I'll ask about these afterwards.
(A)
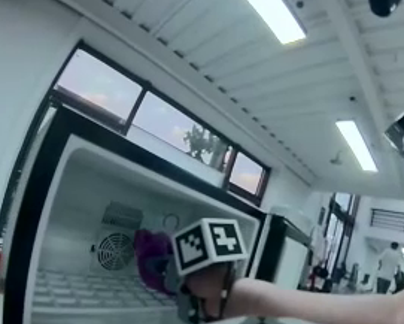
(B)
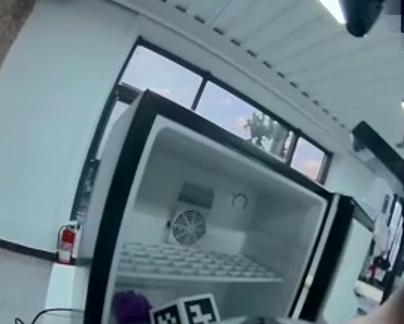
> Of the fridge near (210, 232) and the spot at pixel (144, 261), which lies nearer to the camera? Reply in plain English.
The spot at pixel (144, 261).
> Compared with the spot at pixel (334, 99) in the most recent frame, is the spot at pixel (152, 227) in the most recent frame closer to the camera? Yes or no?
Yes
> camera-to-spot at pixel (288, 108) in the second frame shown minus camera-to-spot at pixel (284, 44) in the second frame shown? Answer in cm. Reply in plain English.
It's 83 cm farther away.
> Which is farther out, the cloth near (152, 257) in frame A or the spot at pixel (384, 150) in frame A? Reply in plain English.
The more distant is the spot at pixel (384, 150) in frame A.
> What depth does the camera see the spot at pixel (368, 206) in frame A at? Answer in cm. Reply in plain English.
Somewhere near 339 cm.
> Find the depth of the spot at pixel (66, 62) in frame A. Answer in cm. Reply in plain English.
Roughly 221 cm from the viewpoint.
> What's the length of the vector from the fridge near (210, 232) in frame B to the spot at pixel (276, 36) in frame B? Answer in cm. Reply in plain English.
Best guess: 226 cm.
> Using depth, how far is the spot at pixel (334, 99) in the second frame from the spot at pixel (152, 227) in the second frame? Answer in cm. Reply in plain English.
About 293 cm apart.
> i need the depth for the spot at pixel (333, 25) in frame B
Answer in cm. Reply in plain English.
I'd say 164 cm.
